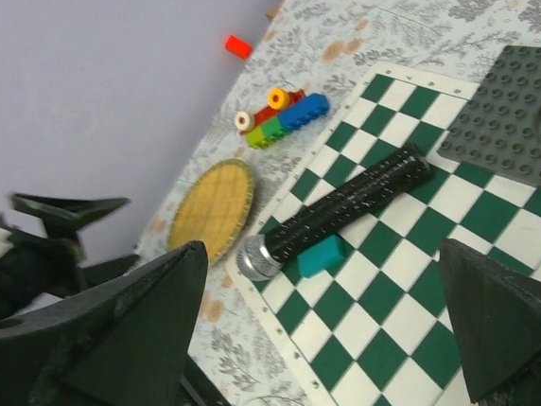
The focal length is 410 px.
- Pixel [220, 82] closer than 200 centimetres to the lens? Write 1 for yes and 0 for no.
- 1
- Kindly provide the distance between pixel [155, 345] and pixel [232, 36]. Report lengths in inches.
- Looks like 32.6 inches.
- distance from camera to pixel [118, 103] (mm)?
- I'd estimate 784 millimetres.
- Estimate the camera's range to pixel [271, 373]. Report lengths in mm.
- That's 411 millimetres.
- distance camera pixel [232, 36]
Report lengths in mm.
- It's roughly 847 millimetres from the lens.
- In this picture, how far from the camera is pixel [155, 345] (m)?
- Somewhere near 0.110 metres.
